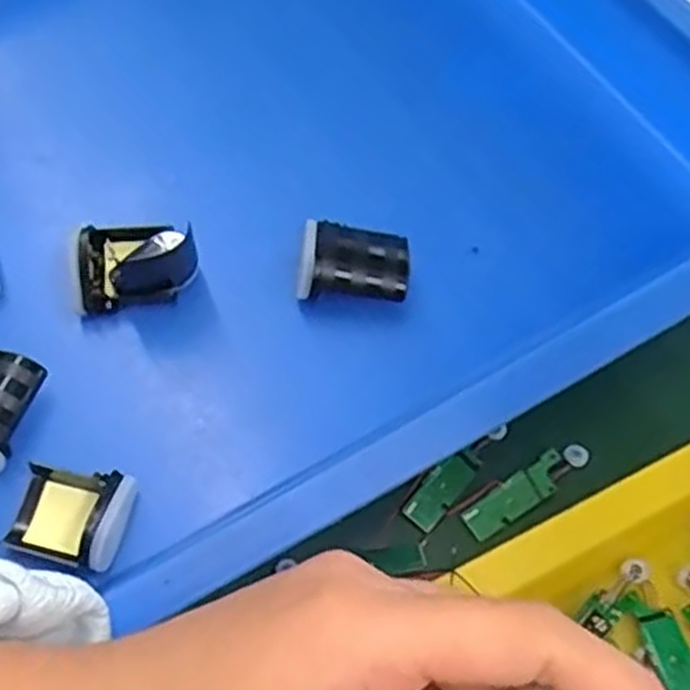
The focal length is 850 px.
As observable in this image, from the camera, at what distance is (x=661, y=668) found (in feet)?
0.95

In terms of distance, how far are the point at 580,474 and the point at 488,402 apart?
0.06 m

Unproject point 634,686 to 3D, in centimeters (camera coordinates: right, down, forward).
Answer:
(5.3, 6.4, 16.4)

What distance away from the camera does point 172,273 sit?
329 mm

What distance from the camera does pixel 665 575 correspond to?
0.31 metres

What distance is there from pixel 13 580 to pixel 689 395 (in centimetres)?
26.3

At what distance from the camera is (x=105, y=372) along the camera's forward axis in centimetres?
33.1

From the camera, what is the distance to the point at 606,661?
0.17 m

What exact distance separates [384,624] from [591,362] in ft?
0.55

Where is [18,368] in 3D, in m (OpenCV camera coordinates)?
(-0.124, 0.009, 0.308)

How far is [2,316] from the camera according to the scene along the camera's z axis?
33.1 cm

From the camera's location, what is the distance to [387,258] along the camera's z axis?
0.33 metres

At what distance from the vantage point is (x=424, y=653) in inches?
6.29

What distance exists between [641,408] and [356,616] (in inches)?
8.60

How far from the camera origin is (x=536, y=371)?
0.30 m

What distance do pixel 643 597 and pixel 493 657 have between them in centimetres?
16.4

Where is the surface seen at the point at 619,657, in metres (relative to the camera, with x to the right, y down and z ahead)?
(0.050, 0.059, 0.165)

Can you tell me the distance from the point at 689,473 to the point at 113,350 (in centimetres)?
21.4
